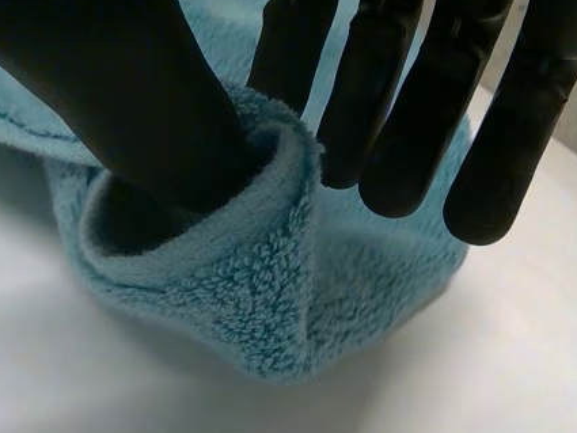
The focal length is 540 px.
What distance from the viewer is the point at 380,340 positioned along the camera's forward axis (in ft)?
0.577

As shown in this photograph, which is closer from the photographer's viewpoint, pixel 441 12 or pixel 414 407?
pixel 441 12

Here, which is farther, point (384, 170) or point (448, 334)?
point (448, 334)

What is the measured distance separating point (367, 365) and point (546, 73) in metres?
0.099

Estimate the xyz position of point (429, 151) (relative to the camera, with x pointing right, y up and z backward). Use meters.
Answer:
(0.034, 0.015, -0.126)

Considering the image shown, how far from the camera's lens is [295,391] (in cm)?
14.6

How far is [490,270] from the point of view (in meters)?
0.252

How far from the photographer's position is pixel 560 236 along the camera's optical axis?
33.2 cm

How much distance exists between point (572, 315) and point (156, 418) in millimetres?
209

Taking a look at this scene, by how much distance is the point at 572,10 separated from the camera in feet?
0.330

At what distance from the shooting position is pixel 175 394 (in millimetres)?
132

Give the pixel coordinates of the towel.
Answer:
(254, 302)

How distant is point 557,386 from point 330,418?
107 mm

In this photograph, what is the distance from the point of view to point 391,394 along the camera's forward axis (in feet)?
0.524

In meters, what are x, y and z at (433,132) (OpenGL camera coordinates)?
(0.034, 0.020, -0.125)

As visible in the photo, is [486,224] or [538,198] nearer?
[486,224]

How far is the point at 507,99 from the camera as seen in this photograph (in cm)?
11.3

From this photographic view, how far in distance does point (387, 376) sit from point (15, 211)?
0.123 meters
